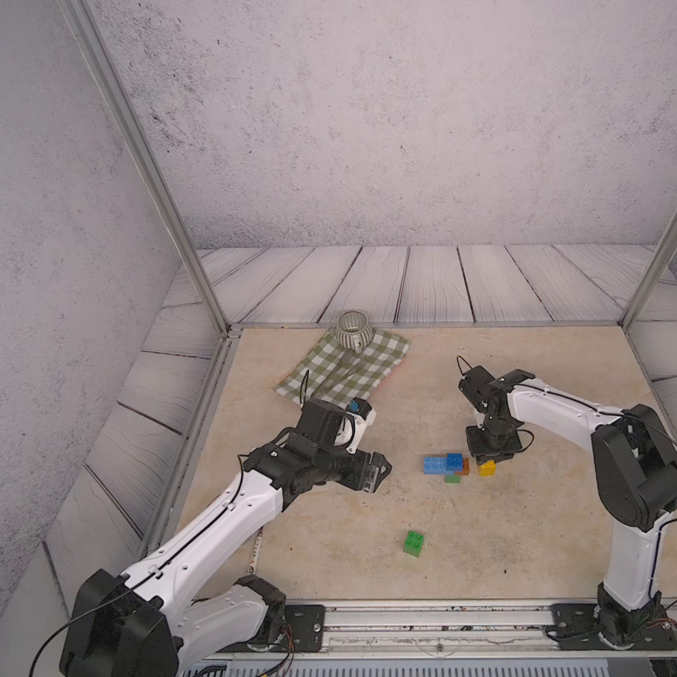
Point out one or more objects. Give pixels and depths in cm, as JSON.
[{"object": "aluminium front rail", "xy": [379, 633], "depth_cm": 75.1}, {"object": "green lego brick", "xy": [413, 543], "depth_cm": 81.2}]
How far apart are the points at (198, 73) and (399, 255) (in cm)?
55.0
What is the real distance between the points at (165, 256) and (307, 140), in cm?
43.0
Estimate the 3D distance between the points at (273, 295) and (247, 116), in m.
0.469
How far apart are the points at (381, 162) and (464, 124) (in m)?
0.188
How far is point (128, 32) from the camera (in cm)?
74.7
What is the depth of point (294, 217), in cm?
102.2
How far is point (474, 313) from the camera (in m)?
1.249
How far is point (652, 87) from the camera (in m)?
0.812
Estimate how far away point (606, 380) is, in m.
1.112
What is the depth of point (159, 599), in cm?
41.1
